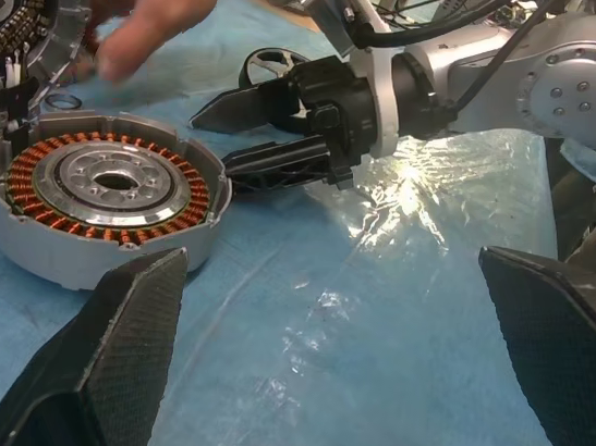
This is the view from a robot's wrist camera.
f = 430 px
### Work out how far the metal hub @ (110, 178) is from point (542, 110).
approximately 8.8 inches

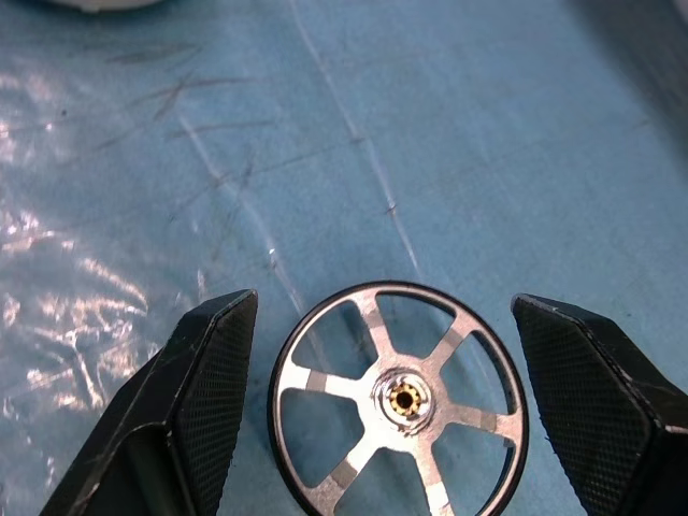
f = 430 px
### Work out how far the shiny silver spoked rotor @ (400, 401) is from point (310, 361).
approximately 1.6 inches

